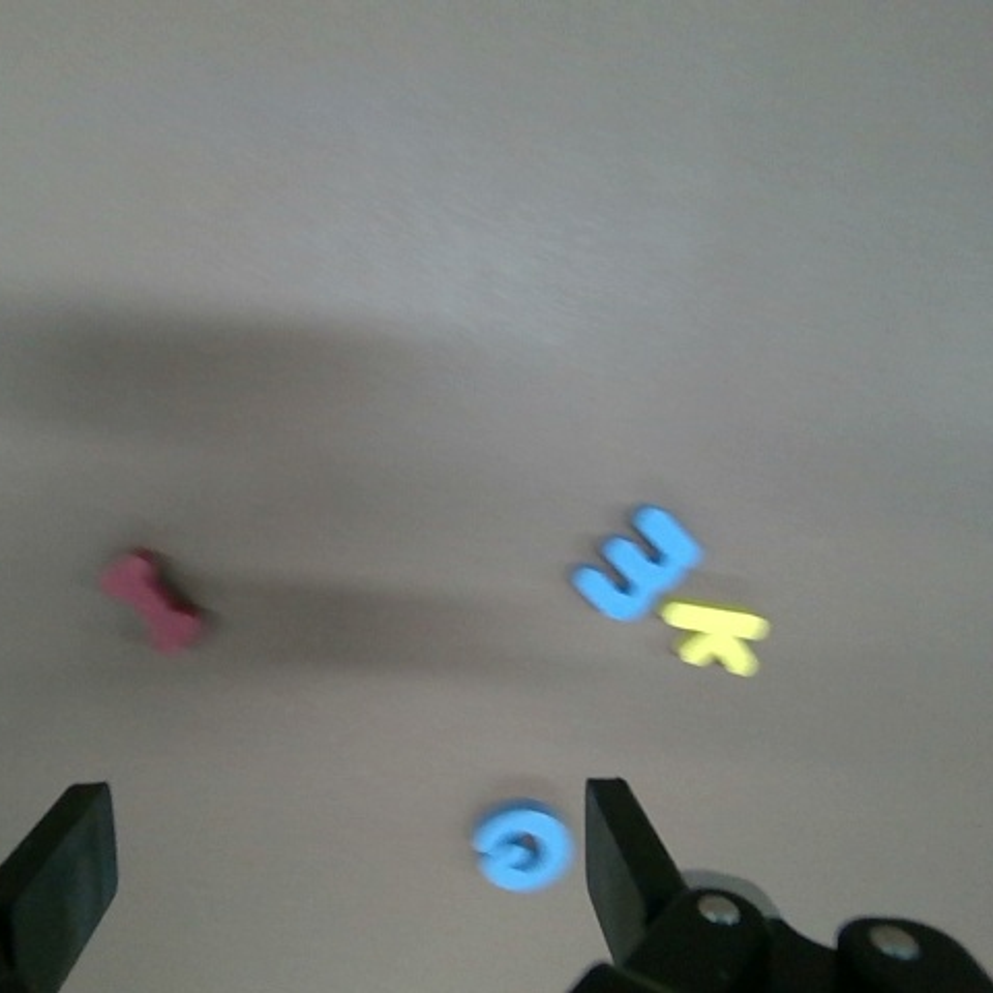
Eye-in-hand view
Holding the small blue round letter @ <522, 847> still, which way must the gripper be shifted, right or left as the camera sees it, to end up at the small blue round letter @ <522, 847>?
Right
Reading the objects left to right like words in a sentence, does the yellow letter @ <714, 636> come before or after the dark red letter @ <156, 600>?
After
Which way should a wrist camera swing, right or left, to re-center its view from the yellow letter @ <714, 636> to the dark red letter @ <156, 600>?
Left
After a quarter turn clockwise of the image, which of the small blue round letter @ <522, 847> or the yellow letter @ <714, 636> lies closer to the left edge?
The small blue round letter
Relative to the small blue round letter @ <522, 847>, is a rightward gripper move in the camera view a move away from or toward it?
Toward
